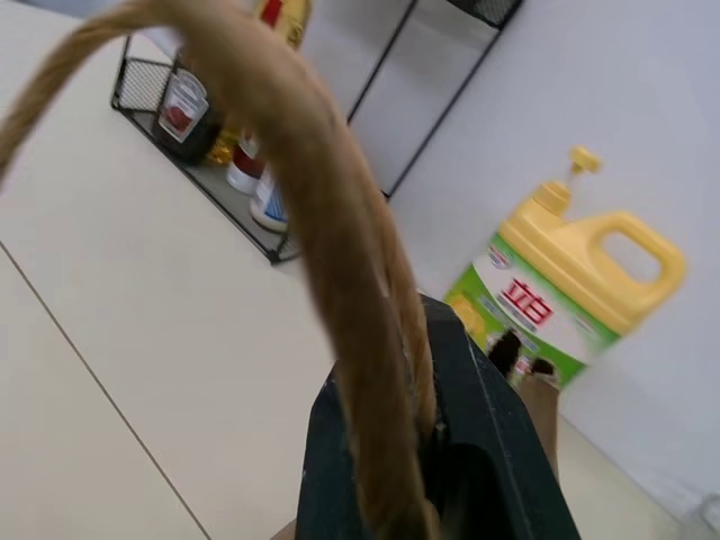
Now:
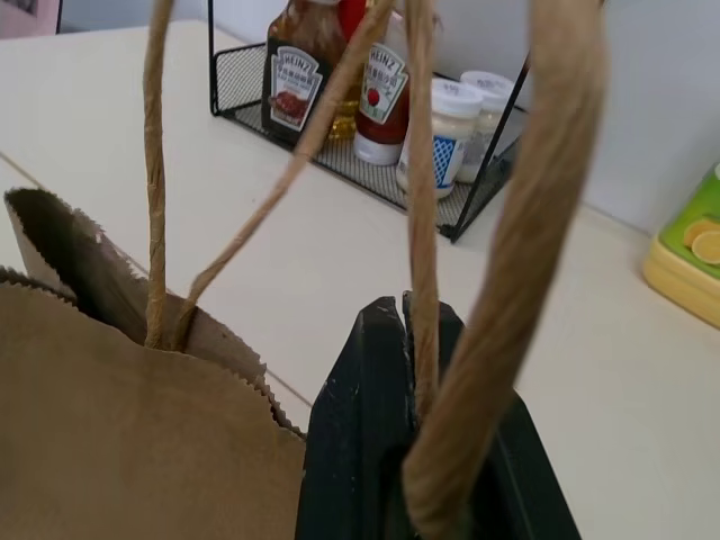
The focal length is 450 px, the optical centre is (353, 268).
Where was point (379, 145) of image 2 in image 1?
[246, 176]
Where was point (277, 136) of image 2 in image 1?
[162, 143]
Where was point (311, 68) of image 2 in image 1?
[201, 94]
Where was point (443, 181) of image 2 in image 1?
[282, 217]
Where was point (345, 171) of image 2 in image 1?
[209, 187]
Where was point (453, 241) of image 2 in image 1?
[274, 265]
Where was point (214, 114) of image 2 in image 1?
[114, 107]
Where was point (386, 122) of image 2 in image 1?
[254, 157]
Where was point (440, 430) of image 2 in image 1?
on the gripper
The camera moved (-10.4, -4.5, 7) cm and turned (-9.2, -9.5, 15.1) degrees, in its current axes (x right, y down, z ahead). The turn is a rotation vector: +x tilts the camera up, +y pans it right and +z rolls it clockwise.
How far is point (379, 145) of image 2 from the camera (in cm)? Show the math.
In image 1: (246, 176)
Lens distortion: small
Corrected for the turn = (246, 176) rotated by (9.2, 9.5, -15.1) degrees = (289, 125)
Disparity in x = 289 - 379 = -90 px
Pixels from centre = 289 - 353 = -64 px
Depth = (focal length · move right - pixels from centre · move ahead) / disparity = (450 · (-10.4) - (-64) · 7) / (-90) = (-4680 - (-448)) / (-90) = -4232 / (-90) = 47.0 cm
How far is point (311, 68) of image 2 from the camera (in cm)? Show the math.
In image 1: (201, 94)
Lens distortion: small
Corrected for the turn = (201, 94) rotated by (9.2, 9.5, -15.1) degrees = (223, 55)
Disparity in x = 223 - 311 = -88 px
Pixels from centre = 223 - 353 = -130 px
Depth = (focal length · move right - pixels from centre · move ahead) / disparity = (450 · (-10.4) - (-130) · 7) / (-88) = (-4680 - (-910)) / (-88) = -3770 / (-88) = 42.8 cm
